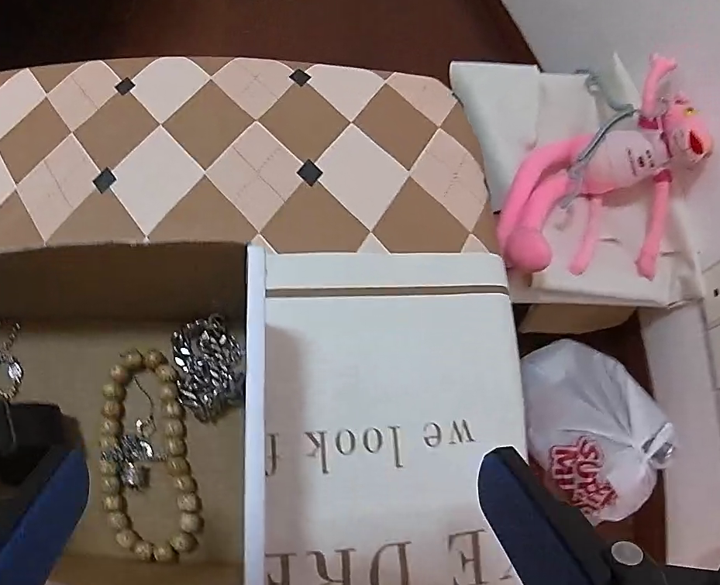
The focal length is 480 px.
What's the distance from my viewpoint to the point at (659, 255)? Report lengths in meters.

0.654 m.

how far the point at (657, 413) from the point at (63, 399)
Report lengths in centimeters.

69.0 cm.

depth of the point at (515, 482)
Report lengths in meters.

0.094 m.

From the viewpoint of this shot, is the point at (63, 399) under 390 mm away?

Yes.

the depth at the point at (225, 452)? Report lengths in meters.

0.200 m.

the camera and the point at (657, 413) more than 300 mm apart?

Yes.

